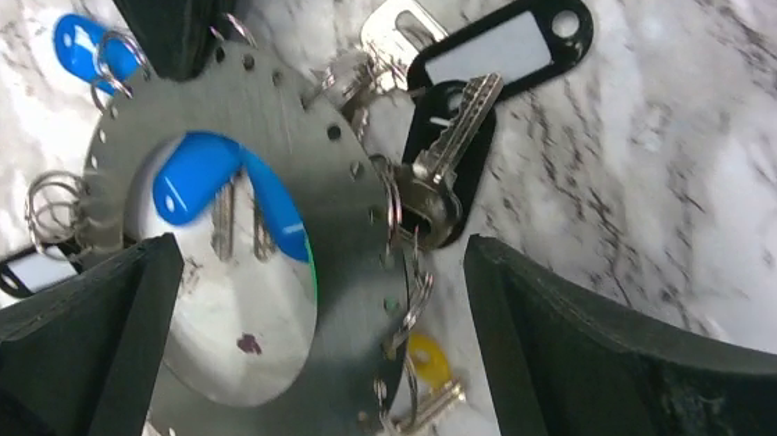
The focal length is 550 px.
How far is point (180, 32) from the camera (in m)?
0.147
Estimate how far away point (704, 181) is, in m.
0.129
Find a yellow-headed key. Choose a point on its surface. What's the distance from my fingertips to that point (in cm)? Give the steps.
Where the fingertips would meet: pixel (319, 251), depth ≈ 14.9 cm
Yellow-headed key: pixel (427, 364), depth ≈ 16.5 cm
Forward = object depth - fingertip depth = 16.5 - 14.9 = 1.6 cm
Right of the fingertips ≈ 3.2 cm
Down from the fingertips ≈ 3.6 cm
Straight-line distance = sqrt(forward^2 + right^2 + down^2) = sqrt(1.6^2 + 3.2^2 + 3.6^2) = 5.1 cm
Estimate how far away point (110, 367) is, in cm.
10.7
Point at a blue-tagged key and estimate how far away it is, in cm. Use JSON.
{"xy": [200, 178], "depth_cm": 17.8}
